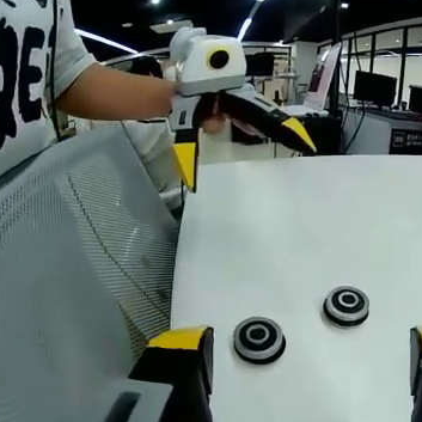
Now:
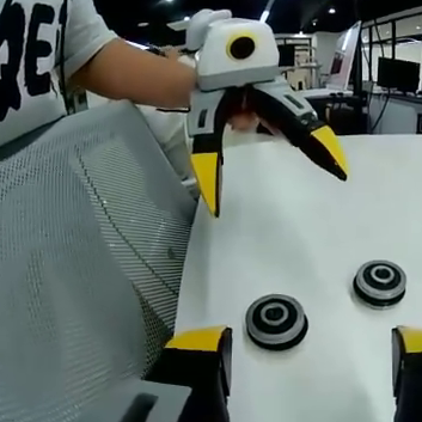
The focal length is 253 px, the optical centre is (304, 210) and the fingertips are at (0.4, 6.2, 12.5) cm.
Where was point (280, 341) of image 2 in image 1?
[262, 356]
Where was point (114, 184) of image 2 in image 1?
[102, 206]
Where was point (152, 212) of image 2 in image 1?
[137, 230]
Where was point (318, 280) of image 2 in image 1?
[293, 302]
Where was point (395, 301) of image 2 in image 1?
[359, 322]
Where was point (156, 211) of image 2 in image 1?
[139, 226]
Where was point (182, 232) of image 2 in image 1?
[165, 248]
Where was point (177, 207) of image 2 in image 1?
[160, 225]
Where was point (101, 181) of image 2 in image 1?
[90, 203]
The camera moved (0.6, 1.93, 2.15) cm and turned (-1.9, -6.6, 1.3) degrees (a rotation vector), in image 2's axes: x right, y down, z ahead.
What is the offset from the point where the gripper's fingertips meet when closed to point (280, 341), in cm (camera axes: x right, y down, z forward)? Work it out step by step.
In image 1: (262, 356)
Lens distortion: too large to triangulate
Depth ≈ 14.8 cm
Right of the camera ≈ -1.6 cm
Down from the camera ≈ 8.5 cm
Offset = (right, down, depth) - fingertips = (-1.6, 8.5, 14.8) - (0.4, 6.2, 12.5) = (-2.0, 2.3, 2.3) cm
Is that point where the fingertips would close? no
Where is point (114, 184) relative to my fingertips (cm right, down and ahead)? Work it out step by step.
In image 1: (102, 206)
Lens distortion: too large to triangulate
Depth ≈ 20.6 cm
Right of the camera ≈ -19.7 cm
Down from the camera ≈ -2.6 cm
Offset = (right, down, depth) - fingertips = (-19.7, -2.6, 20.6) - (0.4, 6.2, 12.5) = (-20.1, -8.8, 8.1) cm
Is that point where the fingertips would close? no
